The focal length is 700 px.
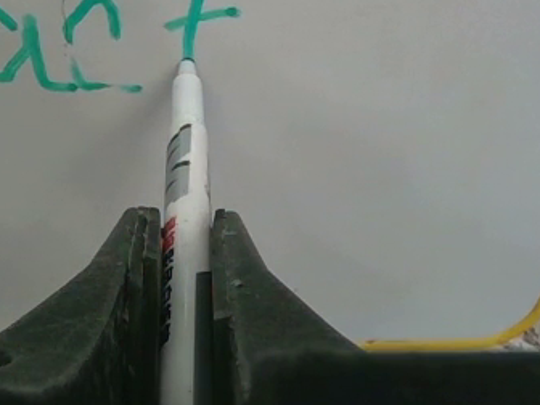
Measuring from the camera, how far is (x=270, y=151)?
0.214 meters

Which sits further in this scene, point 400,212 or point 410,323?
point 410,323

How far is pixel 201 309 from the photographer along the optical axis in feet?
0.399

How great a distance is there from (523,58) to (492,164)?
0.040 meters

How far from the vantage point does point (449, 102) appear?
0.215 m

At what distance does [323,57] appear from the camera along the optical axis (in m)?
0.196

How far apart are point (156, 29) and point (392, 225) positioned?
0.362 feet

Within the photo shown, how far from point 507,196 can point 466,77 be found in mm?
55

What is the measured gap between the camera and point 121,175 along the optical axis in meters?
0.209

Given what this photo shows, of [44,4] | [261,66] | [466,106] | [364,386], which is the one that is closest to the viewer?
[364,386]

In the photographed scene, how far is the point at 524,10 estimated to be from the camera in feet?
0.653

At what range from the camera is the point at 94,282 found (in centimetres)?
10.0

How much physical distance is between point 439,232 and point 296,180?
0.061 m

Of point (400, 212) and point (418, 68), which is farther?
point (400, 212)

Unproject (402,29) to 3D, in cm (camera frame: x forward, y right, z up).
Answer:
(19.5, 3.7, 4.9)

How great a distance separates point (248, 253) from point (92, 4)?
91 mm

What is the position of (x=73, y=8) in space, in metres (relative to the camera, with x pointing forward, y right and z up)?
(0.172, -0.051, 0.050)

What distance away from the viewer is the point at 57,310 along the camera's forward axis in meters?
0.090

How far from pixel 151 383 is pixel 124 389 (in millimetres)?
31

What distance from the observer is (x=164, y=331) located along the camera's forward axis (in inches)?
4.67

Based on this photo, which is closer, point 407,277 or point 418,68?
point 418,68

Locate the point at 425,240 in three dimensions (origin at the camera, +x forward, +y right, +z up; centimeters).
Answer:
(25.2, 5.4, -1.3)

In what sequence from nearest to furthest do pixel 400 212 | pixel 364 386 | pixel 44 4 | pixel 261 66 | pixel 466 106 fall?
pixel 364 386, pixel 44 4, pixel 261 66, pixel 466 106, pixel 400 212
